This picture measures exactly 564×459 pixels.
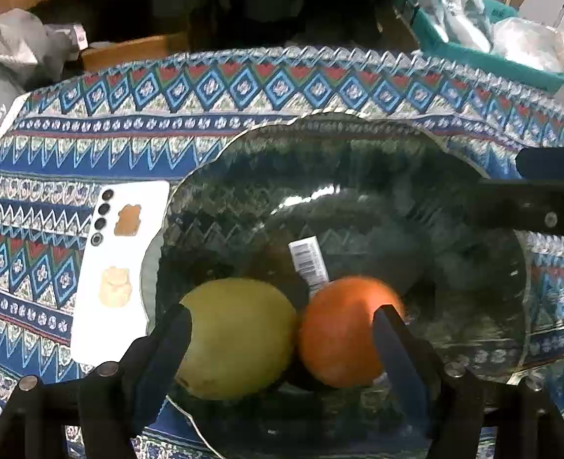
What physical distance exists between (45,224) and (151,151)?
0.14m

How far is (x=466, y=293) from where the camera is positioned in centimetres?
18.4

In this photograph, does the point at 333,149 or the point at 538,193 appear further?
the point at 333,149

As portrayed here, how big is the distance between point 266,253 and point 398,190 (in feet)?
0.36

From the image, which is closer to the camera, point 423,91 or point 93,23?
point 423,91

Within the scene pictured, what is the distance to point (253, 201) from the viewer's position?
0.793 feet

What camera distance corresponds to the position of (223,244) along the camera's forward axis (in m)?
0.23

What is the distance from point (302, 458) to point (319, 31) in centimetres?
83.7

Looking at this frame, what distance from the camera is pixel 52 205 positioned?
0.798 feet

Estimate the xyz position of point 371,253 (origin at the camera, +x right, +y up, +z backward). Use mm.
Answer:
(67, -18, -219)

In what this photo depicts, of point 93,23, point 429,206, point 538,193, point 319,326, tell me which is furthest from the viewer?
point 93,23

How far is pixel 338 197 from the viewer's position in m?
0.23

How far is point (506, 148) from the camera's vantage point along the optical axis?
238 millimetres

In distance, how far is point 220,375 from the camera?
135 millimetres

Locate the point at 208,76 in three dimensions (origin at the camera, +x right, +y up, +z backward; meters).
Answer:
(-0.076, 0.159, -0.279)

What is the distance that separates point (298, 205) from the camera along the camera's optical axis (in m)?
0.24

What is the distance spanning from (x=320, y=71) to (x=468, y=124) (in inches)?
6.26

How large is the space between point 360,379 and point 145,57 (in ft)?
2.61

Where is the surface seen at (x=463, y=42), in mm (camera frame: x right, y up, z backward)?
(334, 341, -401)

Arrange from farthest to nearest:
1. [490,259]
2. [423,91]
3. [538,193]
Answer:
1. [423,91]
2. [490,259]
3. [538,193]

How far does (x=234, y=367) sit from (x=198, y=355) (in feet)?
0.06

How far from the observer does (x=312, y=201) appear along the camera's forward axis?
9.32 inches

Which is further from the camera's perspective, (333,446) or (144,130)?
(144,130)
